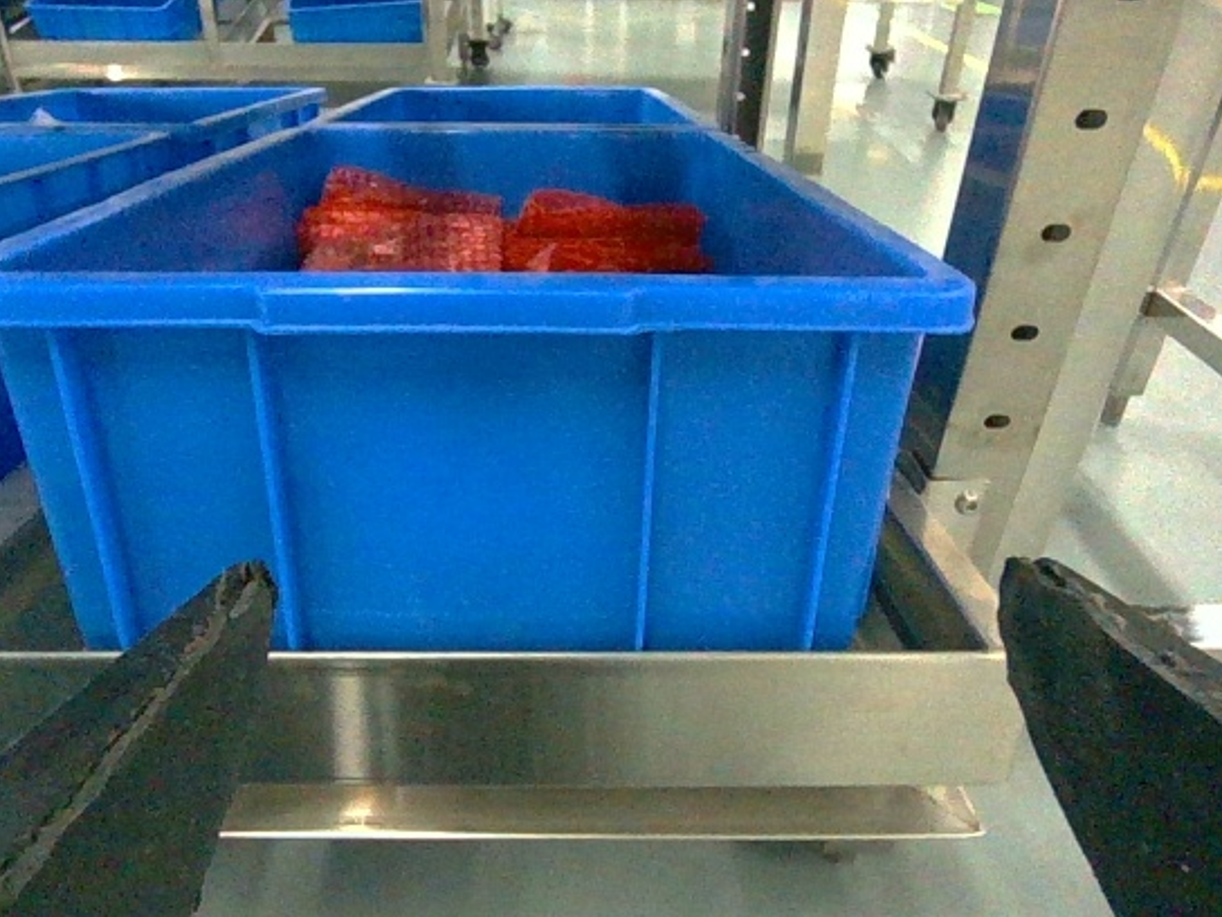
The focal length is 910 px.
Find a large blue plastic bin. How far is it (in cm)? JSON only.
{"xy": [497, 461], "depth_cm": 31.5}
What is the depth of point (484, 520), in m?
0.327
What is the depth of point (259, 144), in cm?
61.9
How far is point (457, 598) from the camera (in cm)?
34.4
